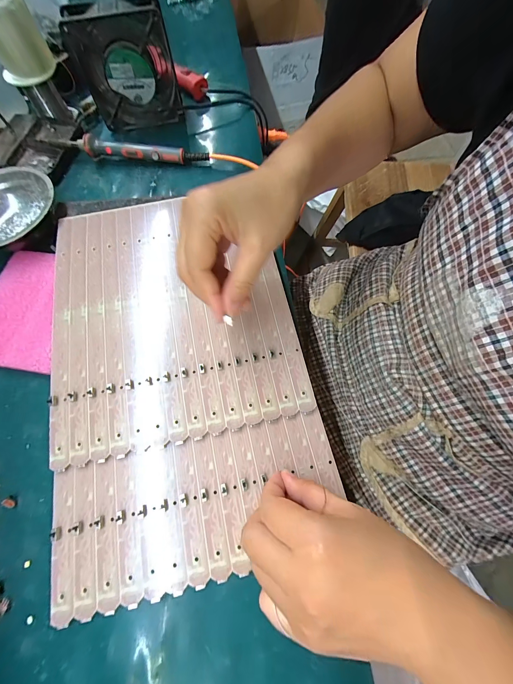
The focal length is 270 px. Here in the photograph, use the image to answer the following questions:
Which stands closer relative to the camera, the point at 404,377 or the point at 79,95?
the point at 404,377

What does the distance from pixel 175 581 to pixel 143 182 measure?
1.480 ft

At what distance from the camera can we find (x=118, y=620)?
203mm

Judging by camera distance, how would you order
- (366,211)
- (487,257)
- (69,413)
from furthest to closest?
(366,211) → (69,413) → (487,257)

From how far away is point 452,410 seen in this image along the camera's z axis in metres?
0.254

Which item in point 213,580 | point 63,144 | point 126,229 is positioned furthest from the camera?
point 63,144

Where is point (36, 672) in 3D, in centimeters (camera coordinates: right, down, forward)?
(-15.8, 23.8, 19.5)

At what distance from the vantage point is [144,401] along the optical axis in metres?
0.253

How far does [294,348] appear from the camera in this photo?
0.893 feet

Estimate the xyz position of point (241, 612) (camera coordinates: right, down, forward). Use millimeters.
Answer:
(-11, 202, 204)

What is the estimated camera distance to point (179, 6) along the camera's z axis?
603 millimetres

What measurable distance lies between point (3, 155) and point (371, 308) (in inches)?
21.63

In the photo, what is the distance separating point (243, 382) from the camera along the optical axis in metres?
0.261

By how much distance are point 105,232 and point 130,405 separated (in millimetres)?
208

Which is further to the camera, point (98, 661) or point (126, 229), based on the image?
point (126, 229)

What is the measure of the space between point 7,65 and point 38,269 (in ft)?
0.969

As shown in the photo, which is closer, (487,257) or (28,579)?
(487,257)

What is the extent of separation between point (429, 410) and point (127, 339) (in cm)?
31.2

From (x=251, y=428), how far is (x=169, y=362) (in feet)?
0.334

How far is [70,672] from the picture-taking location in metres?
0.195

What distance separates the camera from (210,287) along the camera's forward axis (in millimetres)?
202

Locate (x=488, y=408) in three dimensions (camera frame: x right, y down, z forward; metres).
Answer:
(0.169, 0.048, 0.199)

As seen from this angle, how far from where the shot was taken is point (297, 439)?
250 mm
